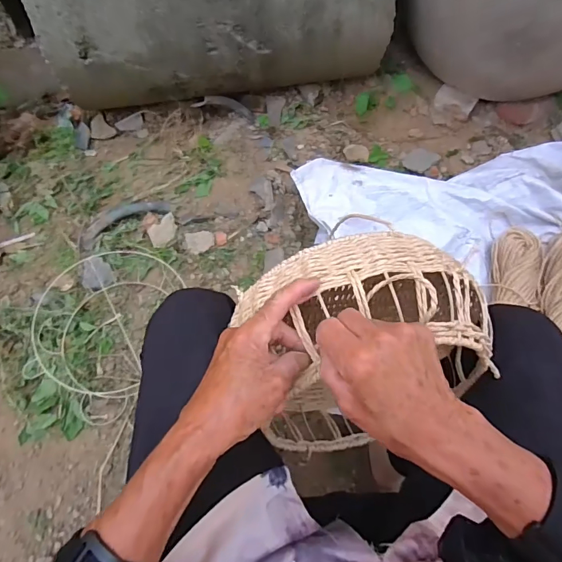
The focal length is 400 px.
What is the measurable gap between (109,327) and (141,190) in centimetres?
39.0

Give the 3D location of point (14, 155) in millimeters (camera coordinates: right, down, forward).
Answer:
(-764, -365, 1136)

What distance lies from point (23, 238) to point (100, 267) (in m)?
0.274

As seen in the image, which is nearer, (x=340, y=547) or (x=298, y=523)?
(x=340, y=547)

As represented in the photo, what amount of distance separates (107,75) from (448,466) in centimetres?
110.2

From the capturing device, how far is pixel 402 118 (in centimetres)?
129.8

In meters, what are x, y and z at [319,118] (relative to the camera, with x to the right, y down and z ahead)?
(0.123, -0.516, 1.218)

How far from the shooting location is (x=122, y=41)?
0.899 m

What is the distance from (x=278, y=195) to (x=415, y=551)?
2.903 feet

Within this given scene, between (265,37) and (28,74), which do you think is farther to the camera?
(28,74)

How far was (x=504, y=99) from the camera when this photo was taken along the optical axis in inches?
46.36

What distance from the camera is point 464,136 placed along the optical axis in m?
1.227

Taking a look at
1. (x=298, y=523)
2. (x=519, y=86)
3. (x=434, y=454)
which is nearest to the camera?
(x=434, y=454)

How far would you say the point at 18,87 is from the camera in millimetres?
1208

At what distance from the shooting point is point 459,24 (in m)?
1.013

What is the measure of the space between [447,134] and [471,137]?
0.077 m

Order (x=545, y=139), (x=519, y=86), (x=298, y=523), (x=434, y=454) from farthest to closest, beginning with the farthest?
(x=545, y=139) > (x=519, y=86) > (x=298, y=523) > (x=434, y=454)

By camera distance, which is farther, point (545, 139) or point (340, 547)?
point (545, 139)

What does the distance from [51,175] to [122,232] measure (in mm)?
326

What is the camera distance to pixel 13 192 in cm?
108.3

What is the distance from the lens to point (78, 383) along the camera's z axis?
0.853 m

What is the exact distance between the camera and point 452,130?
4.011 ft

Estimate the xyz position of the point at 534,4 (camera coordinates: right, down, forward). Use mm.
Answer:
(563, -613, 814)
